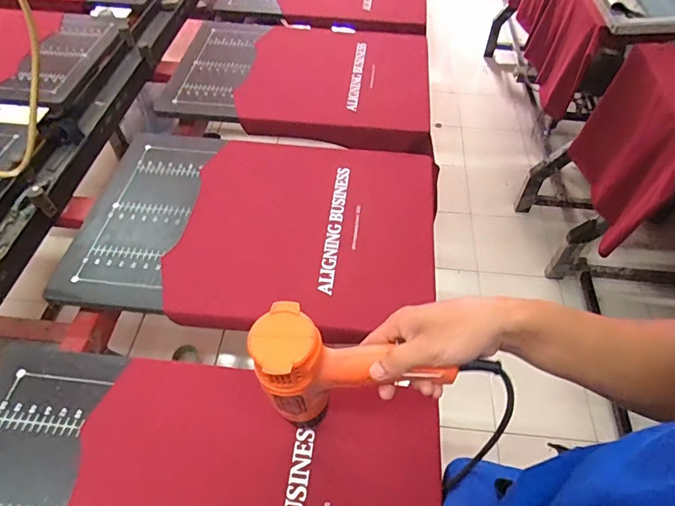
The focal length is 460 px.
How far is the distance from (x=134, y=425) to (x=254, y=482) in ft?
0.56

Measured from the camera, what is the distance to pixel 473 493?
47.5cm

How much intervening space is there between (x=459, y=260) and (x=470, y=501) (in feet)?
4.75

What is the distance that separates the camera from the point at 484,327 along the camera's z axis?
37.6cm

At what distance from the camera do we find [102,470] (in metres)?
0.55

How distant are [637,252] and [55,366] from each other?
2.01m

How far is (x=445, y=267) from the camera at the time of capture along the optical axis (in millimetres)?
1843

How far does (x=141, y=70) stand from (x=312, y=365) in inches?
36.63

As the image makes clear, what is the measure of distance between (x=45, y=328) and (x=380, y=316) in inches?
22.94

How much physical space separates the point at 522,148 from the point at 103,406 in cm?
216.3

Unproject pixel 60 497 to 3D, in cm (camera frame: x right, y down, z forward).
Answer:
(-32.1, 28.4, 52.9)

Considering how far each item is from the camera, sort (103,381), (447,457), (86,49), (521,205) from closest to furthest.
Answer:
1. (103,381)
2. (86,49)
3. (447,457)
4. (521,205)

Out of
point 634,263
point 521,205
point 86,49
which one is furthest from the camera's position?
point 521,205

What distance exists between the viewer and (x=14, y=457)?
55.3cm

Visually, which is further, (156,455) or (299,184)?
(299,184)

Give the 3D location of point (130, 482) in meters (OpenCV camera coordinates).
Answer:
(-0.248, 0.275, 0.546)

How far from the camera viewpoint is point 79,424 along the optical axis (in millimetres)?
579

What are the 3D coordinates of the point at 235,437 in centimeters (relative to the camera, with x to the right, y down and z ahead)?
(-12.9, 23.3, 57.7)

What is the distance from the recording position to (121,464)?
0.56 m

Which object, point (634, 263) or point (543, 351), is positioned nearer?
point (543, 351)

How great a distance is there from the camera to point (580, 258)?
1718mm

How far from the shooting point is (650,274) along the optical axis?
1778mm

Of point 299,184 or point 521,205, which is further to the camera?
point 521,205
